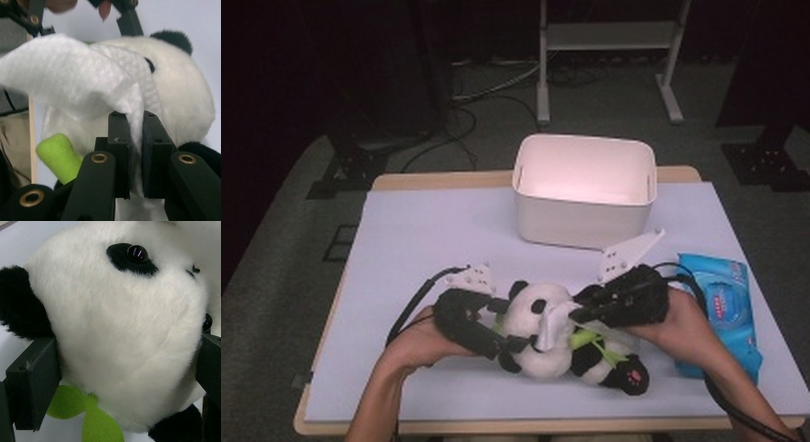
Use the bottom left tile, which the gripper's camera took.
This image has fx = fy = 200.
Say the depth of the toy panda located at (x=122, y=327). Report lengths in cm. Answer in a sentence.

From the viewpoint of this photo, the toy panda located at (x=122, y=327) is 7.5 cm away.

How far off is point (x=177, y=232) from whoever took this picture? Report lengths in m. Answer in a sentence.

The estimated depth of point (x=177, y=232) from the camera is 0.095 m.

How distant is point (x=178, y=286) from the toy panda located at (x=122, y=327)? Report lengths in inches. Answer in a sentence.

The real-world distance between the toy panda located at (x=122, y=327) and point (x=178, y=286) is approximately 1.2 in.

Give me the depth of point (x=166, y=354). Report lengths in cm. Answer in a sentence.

The camera sees point (x=166, y=354) at a depth of 8.1 cm.

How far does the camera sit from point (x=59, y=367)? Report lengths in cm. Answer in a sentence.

From the viewpoint of this photo, point (x=59, y=367) is 9.7 cm away.

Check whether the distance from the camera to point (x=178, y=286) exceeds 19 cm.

No.

